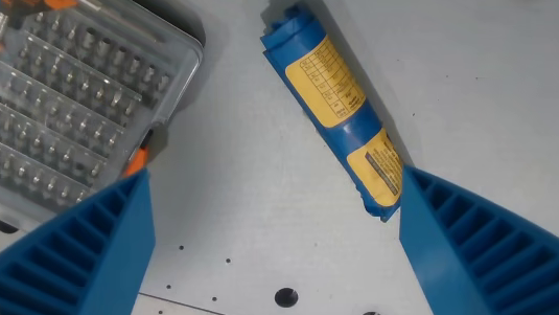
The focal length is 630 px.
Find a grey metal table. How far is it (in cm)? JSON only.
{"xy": [256, 232], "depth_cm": 46.1}
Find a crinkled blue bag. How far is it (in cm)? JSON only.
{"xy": [334, 96], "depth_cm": 38.7}
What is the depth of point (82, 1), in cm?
37.7
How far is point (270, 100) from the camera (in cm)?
42.0
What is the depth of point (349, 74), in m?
0.39
